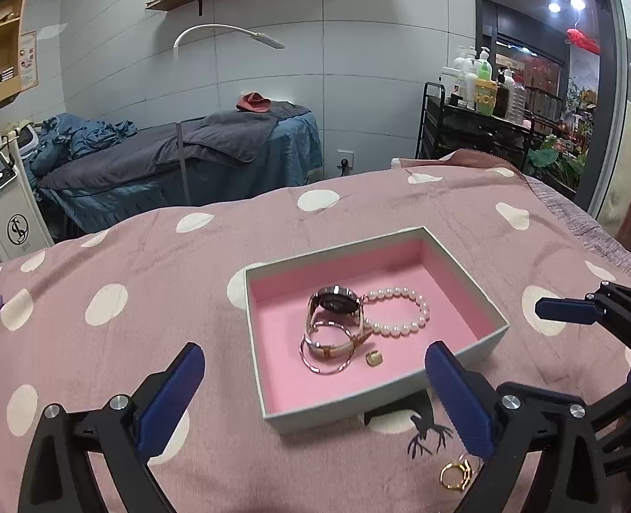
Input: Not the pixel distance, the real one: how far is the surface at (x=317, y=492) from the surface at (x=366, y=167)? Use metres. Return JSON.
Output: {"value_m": 1.453}
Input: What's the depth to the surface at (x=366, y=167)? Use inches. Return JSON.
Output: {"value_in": 55.7}
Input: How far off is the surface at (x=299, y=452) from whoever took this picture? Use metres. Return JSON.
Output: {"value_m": 0.167}
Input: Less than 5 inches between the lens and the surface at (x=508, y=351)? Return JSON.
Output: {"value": false}
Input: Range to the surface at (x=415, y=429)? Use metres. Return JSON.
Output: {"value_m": 0.173}
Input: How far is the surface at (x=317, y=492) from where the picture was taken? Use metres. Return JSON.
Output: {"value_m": 0.139}
